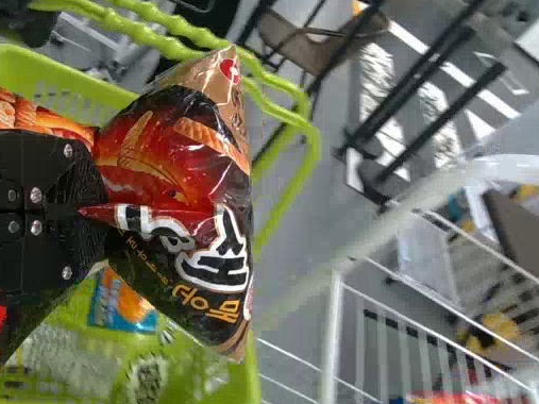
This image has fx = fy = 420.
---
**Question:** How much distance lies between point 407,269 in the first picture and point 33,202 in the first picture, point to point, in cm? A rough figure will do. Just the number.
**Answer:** 202

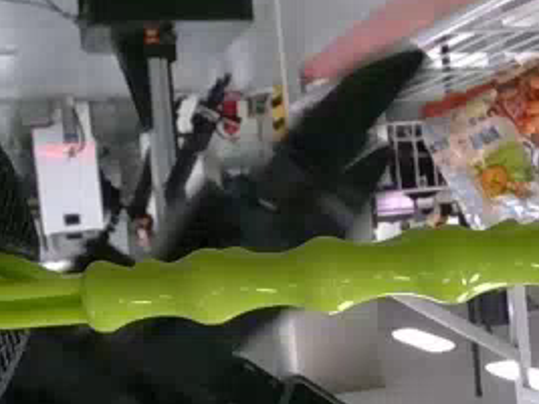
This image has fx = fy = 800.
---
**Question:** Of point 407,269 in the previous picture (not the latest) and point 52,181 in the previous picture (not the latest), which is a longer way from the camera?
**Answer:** point 407,269 in the previous picture (not the latest)

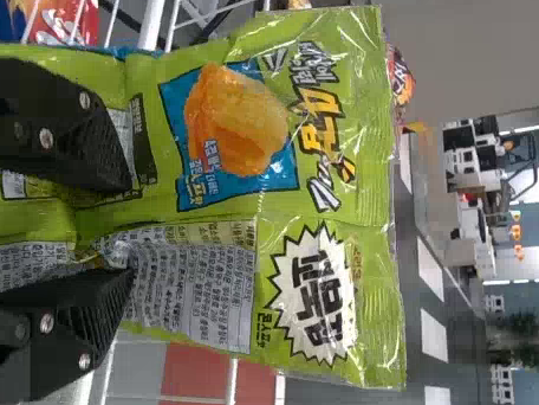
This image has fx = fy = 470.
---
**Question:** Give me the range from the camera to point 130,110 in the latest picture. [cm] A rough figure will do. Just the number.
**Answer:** 16

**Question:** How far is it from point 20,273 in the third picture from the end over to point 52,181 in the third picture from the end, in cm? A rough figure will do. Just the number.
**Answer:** 3

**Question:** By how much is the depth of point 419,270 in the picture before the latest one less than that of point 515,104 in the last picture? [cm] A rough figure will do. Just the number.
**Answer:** 183

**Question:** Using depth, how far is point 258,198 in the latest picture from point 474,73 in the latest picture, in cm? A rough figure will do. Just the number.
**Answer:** 201

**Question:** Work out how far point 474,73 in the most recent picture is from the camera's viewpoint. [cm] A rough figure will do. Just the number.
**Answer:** 189

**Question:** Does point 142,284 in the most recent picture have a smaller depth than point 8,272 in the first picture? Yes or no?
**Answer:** No

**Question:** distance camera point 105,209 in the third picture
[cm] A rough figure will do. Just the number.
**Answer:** 16

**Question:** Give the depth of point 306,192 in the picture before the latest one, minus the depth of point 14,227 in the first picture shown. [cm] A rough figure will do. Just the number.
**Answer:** 19

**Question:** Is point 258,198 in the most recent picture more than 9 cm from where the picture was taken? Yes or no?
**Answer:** Yes

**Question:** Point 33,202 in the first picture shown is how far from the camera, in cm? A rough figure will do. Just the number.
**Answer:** 12

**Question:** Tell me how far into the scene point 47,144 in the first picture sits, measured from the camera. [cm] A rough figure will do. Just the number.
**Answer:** 13

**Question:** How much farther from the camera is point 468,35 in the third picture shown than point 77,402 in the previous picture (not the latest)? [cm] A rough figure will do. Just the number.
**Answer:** 137

